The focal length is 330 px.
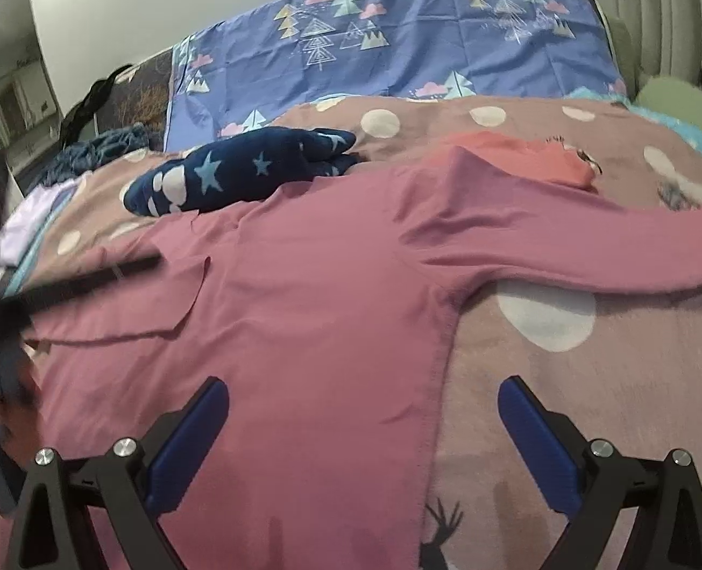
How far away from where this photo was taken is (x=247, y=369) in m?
0.196

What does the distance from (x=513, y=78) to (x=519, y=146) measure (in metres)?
0.513

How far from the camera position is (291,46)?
80.1 centimetres

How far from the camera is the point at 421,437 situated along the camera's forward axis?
0.145 m

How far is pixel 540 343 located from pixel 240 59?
1.120 meters

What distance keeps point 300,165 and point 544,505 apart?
0.374m

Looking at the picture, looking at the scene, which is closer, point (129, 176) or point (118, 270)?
point (118, 270)

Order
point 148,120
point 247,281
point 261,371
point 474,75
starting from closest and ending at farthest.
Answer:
point 261,371 → point 247,281 → point 474,75 → point 148,120

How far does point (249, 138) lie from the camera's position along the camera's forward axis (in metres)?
0.365

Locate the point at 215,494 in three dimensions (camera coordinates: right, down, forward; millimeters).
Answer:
(-75, 114, 142)

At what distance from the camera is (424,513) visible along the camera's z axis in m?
0.120

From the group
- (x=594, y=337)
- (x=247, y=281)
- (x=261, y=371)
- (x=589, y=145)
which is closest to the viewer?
(x=594, y=337)

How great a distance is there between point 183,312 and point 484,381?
0.230 meters

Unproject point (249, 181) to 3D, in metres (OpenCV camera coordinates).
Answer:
(-0.123, -0.124, 0.371)

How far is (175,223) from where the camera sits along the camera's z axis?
37.9 centimetres

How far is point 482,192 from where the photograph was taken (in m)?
0.239

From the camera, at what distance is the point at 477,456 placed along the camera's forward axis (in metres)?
0.130

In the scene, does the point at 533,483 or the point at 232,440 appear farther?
the point at 232,440

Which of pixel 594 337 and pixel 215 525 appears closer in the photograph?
pixel 215 525

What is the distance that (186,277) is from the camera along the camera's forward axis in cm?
27.7

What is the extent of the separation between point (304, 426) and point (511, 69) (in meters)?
0.995

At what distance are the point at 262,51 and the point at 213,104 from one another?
0.758 feet

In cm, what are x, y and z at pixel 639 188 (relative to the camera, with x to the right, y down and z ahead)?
(41.3, -13.9, 32.2)
